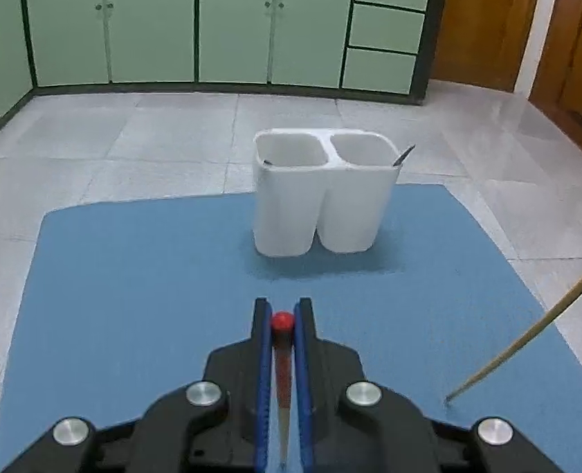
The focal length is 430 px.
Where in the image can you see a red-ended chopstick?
(280,323)

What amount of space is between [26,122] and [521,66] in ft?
10.213

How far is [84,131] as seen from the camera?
1673 millimetres

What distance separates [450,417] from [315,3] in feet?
6.234

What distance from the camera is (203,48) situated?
1.902m

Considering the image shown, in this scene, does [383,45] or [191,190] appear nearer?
[191,190]

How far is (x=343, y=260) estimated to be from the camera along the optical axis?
480 millimetres

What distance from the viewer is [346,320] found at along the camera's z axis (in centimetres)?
41.7

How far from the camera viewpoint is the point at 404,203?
57.6 cm

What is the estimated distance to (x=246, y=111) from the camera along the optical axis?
191.2cm

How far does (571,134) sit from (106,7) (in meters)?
2.749

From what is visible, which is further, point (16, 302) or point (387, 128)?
point (387, 128)

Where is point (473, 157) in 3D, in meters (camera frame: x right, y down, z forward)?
(0.834, -0.349, 1.789)

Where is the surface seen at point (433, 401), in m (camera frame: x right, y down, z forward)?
(0.128, 0.150, 0.350)

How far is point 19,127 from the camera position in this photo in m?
1.675

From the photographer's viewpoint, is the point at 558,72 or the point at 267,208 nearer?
the point at 267,208

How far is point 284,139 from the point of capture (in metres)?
0.443

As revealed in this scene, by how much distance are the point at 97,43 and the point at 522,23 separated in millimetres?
2656
